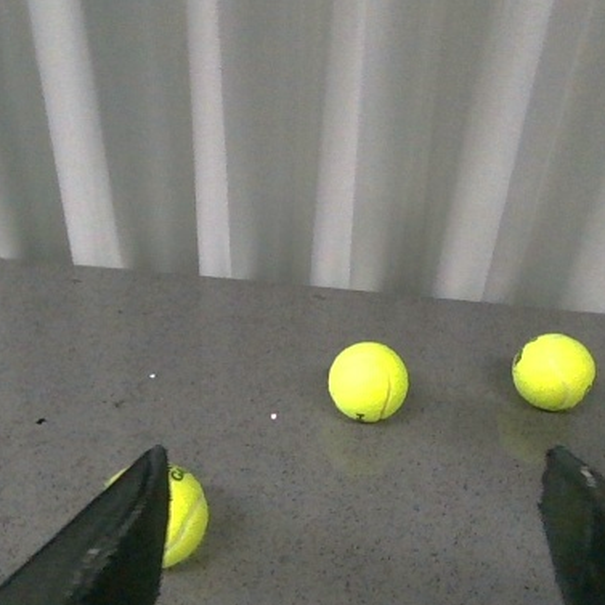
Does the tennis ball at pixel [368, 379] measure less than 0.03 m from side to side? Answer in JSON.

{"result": false}

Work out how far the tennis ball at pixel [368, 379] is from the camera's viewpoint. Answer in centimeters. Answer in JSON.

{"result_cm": 52.2}

